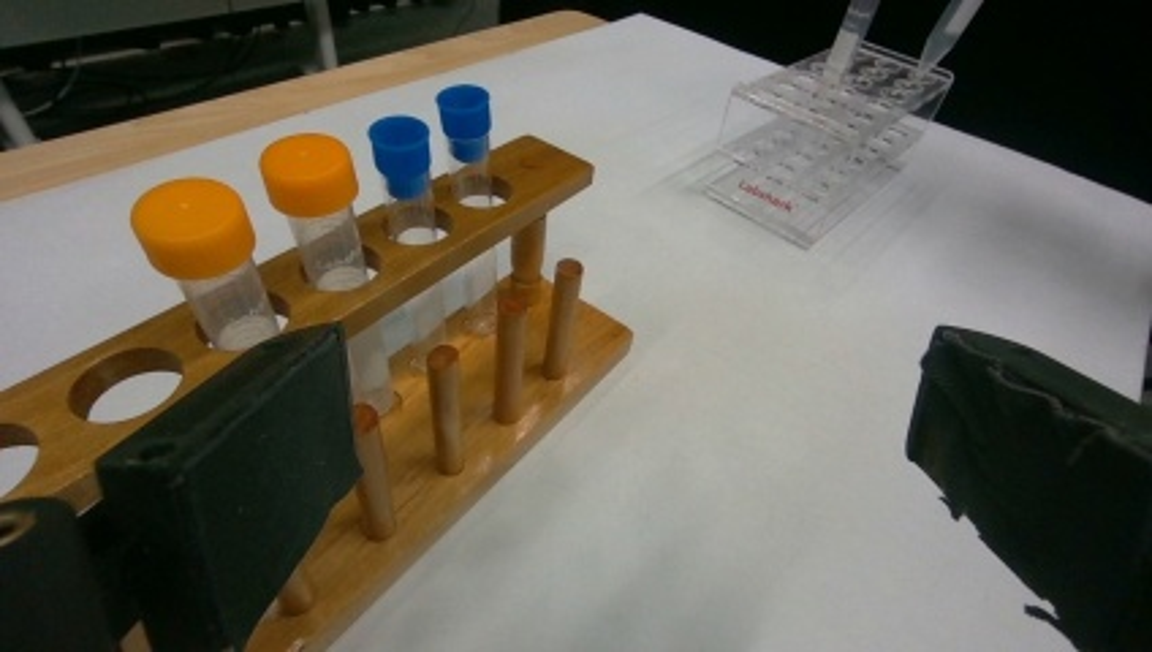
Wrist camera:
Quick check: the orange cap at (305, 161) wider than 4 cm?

No

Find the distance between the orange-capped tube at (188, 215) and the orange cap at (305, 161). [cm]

About 2.9 cm

